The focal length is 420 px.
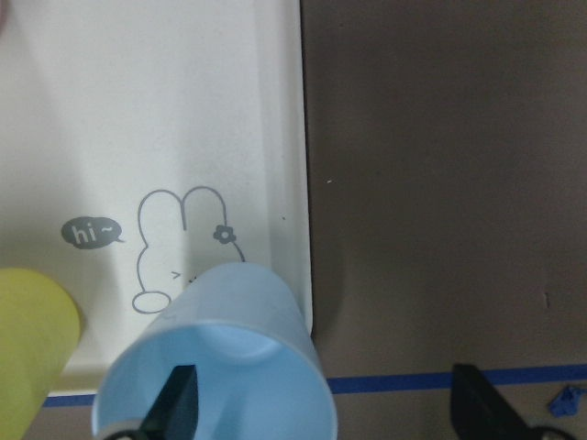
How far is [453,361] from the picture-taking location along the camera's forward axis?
22.3 centimetres

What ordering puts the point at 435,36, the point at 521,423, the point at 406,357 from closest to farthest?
1. the point at 521,423
2. the point at 435,36
3. the point at 406,357

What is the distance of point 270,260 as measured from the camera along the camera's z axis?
8.00 inches

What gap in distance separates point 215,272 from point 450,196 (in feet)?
0.38

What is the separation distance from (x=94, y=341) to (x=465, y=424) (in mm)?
172

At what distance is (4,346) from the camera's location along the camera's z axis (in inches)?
5.89

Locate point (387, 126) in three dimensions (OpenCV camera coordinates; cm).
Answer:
(4.1, -4.2, 19.1)

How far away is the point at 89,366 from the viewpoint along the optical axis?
0.21 metres

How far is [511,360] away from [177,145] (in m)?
0.20

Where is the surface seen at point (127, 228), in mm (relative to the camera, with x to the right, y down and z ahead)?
(-79, 4, 197)

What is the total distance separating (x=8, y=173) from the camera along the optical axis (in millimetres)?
188

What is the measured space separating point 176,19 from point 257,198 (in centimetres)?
8.2

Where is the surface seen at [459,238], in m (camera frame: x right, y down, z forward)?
(0.079, 0.009, 0.206)

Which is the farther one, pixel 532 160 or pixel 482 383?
pixel 532 160

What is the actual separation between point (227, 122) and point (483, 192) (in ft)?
0.40

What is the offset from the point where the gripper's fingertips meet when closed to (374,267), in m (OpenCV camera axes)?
(0.026, -0.035, 0.048)

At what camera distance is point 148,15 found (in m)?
0.17

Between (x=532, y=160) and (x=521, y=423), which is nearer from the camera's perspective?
(x=521, y=423)

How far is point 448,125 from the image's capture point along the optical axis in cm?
19.2

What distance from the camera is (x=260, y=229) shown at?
199mm

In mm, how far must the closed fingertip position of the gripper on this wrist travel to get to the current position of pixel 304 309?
49

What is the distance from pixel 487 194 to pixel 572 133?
47 mm

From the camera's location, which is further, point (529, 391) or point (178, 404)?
point (529, 391)

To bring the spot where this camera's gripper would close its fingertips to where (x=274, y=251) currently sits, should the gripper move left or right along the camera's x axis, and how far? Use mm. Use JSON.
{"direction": "left", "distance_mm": 23}

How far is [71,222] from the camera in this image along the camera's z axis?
195 millimetres

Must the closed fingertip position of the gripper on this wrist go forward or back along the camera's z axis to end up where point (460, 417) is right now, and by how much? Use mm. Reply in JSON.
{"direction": "back", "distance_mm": 21}

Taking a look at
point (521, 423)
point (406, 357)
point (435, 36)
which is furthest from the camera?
point (406, 357)
